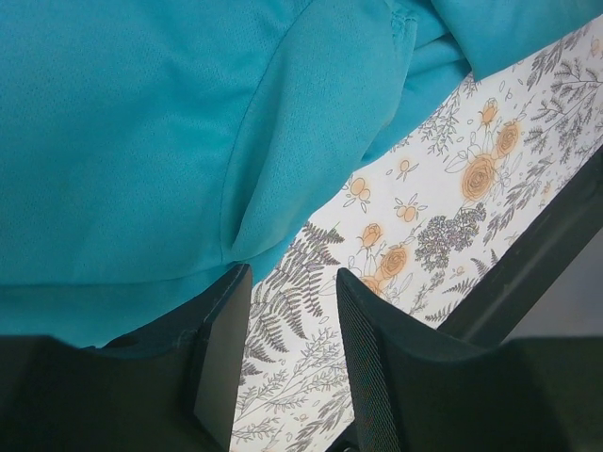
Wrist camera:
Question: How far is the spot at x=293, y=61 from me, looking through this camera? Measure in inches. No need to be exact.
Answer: 7 inches

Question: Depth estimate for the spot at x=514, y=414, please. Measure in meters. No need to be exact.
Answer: 0.03 meters

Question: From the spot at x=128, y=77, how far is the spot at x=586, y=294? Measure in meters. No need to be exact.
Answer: 0.61 meters

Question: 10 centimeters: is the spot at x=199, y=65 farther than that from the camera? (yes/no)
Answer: yes

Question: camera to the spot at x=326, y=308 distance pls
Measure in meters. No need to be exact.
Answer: 0.29 meters

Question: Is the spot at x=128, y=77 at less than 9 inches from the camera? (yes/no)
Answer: yes

